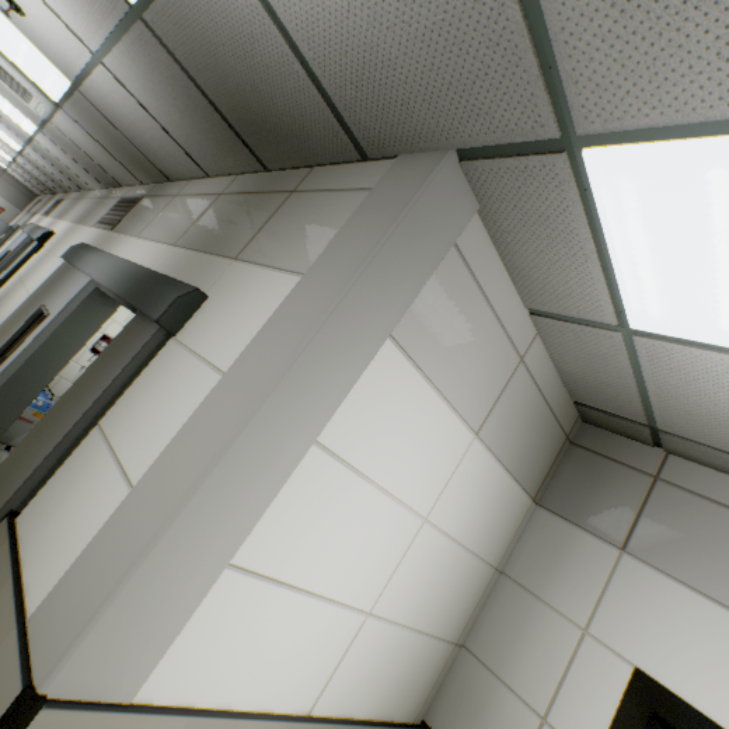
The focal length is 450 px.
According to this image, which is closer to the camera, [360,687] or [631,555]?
[360,687]

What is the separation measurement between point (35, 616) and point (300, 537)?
0.84 meters

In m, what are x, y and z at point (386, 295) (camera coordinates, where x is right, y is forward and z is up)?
(0.08, 1.68, 0.27)

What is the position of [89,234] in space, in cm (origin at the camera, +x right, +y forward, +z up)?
(-313, 513, 149)

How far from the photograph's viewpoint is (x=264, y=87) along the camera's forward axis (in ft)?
6.80

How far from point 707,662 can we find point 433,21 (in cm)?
306

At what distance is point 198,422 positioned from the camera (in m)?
1.59

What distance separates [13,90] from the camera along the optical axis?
471cm

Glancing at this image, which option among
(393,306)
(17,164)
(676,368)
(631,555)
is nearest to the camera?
(393,306)

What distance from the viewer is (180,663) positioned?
5.19 ft

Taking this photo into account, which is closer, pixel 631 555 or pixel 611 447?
pixel 631 555

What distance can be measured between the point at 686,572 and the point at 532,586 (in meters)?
0.85

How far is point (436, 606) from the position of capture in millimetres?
2570

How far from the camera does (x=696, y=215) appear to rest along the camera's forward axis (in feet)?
4.29

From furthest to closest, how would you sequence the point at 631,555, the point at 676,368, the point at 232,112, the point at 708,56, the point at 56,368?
the point at 56,368, the point at 631,555, the point at 232,112, the point at 676,368, the point at 708,56

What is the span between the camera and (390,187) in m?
1.78

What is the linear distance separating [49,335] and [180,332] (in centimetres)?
191

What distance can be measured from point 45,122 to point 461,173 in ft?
19.6

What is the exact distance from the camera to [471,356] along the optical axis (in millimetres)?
2170

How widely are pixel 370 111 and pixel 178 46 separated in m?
1.21

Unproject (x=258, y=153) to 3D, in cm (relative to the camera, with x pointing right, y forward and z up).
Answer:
(-64, 269, 129)

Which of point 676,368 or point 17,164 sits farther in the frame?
point 17,164

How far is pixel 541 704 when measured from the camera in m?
2.53
